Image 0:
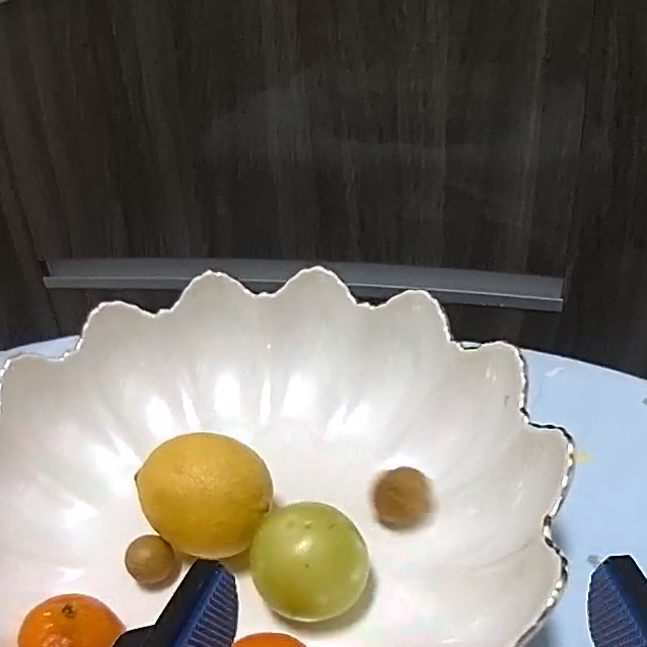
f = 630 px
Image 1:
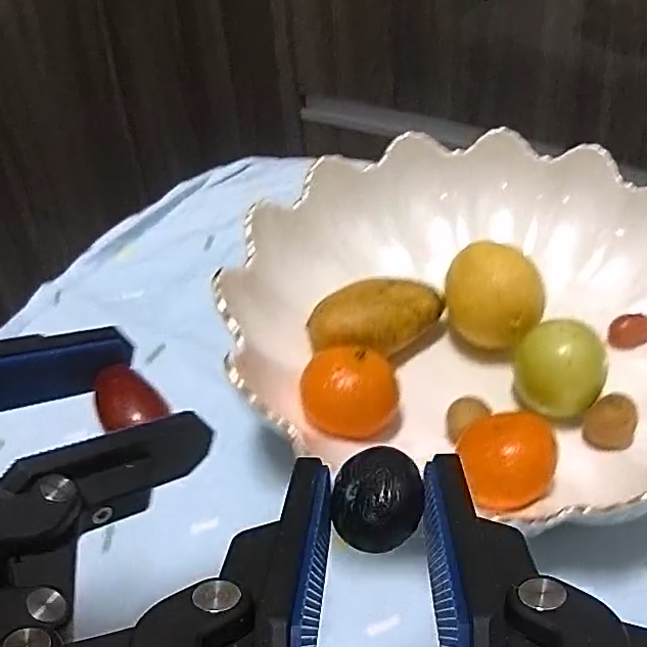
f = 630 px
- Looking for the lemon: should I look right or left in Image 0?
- left
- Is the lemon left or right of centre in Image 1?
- right
